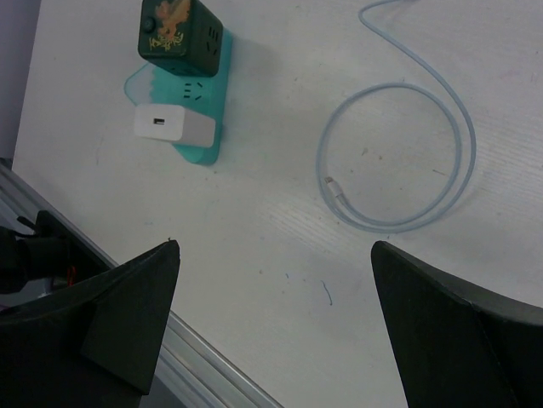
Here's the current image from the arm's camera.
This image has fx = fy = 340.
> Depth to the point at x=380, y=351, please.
0.288 m, roughly.
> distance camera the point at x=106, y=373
About 0.086 m.
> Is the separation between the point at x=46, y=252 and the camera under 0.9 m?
Yes
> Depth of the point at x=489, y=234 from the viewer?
Looks like 0.245 m.
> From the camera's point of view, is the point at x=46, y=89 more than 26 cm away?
Yes
